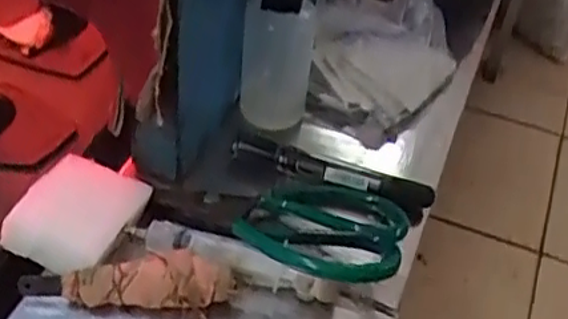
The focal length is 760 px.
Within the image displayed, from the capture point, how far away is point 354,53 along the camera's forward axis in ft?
2.02

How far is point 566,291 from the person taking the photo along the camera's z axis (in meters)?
1.51

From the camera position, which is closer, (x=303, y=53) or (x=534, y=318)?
(x=303, y=53)

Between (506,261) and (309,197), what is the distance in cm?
112.6

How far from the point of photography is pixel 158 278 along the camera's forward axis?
0.42 m

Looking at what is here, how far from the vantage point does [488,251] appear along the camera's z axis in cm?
151.6

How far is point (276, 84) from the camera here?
0.59m

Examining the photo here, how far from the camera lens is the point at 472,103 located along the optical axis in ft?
6.73

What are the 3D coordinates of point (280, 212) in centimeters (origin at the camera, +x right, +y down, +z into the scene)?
(-0.3, 3.4, 49.4)

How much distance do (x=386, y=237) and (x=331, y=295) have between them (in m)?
0.05

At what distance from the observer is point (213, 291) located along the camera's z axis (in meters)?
0.43

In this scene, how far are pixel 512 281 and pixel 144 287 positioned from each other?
4.035 feet

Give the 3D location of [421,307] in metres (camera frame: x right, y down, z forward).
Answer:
(0.246, 0.266, 1.365)

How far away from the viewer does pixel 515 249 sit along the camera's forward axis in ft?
5.17

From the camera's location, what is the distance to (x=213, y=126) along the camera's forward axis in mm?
576

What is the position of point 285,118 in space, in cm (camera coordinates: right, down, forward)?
(0.1, -3.2, 61.1)

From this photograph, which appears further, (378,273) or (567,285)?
(567,285)

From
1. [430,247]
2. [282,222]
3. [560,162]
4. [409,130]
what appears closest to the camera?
[282,222]

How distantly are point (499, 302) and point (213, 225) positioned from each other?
1.14 m

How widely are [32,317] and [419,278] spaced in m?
1.06

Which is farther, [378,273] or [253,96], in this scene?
[253,96]

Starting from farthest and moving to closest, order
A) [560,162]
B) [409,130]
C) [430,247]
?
[560,162]
[430,247]
[409,130]

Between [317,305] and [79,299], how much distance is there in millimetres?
136
